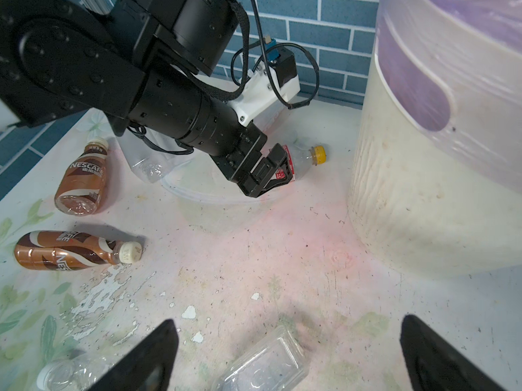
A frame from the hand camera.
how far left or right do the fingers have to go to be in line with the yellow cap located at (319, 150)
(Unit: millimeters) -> 62 millimeters to the right.
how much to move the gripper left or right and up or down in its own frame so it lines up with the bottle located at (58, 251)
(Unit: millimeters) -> Shift 345 millimeters to the left and 133 millimeters down.
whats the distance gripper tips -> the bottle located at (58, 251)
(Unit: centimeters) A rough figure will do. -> About 42 centimeters straight-line.
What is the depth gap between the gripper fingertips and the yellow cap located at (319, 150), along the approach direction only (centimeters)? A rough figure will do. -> It's 34 centimeters.
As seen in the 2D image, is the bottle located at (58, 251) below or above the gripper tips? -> The bottle located at (58, 251) appears above the gripper tips in the 2D image.
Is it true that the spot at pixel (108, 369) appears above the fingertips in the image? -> No.
